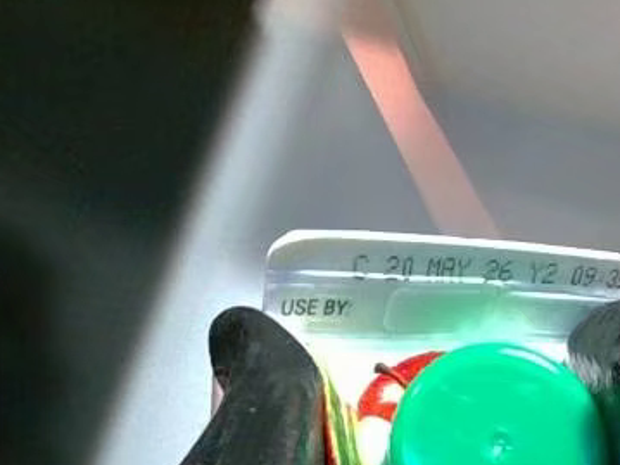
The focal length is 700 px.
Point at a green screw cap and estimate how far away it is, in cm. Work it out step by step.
Position in the image: (498, 462)
Edge pixels: (389, 458), (605, 458)
Size in pixels = 605 − 389 = 216 px
Actual size ≈ 2.5 cm
Distance from the camera = focal length × actual size / size in pixels = 700 × 2.5 / 216 = 8.1 cm
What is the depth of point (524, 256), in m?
0.102
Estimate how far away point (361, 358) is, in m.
0.105
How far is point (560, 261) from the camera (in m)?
0.103
